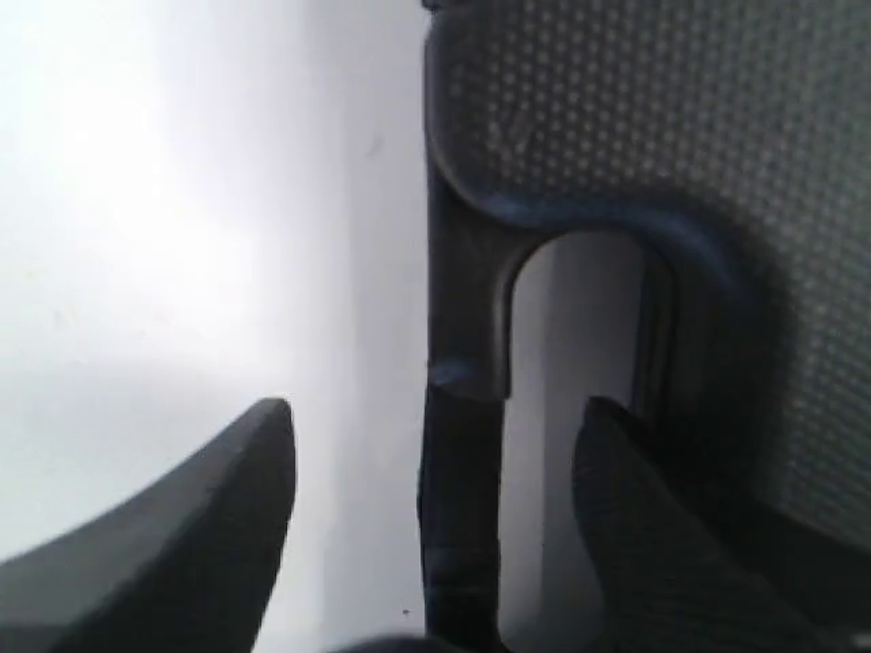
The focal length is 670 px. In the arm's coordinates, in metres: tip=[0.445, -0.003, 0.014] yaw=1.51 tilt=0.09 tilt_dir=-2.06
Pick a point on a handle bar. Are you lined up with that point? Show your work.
Handle bar: pixel (463, 342)
Going straight down, the gripper lands at: (442, 474)
Error right in the picture ≈ 0.003 m
Error up in the picture ≈ 0.026 m
Picture right, in the arm's axes = (cos(yaw), sin(yaw)) = (cos(1.51), sin(1.51)) = (0.061, 0.998)
Picture up, in the arm's axes = (-sin(yaw), cos(yaw)) = (-0.998, 0.061)
Move = error right × picture right + error up × picture up = 0.003 × (0.061, 0.998) + 0.026 × (-0.998, 0.061) = (-0.026, 0.005) m
Goal = tip + move = (0.445, -0.003) + (-0.026, 0.005) = (0.419, 0.002) m
Distance to move = √((-0.026)² + 0.005²) = 0.026 m
Lined up (within 0.02 m)? 0.026 ≥ 0.02, so no
